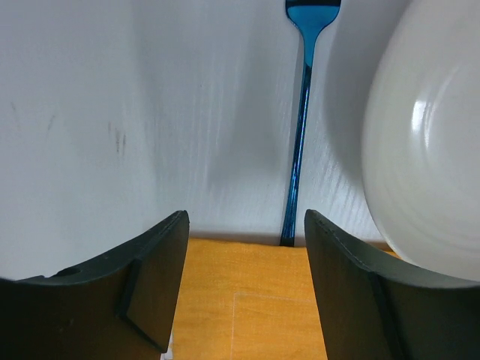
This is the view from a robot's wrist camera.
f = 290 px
Q1. Turning the picture 90 degrees clockwise into portrait, which half would hold the white plate @ column 421, row 151, the bottom or top?
A1. bottom

Q2. Is there more horizontal room between the white plate @ column 421, row 151 and the left edge of the photo than between it and the right edge?
A2. yes

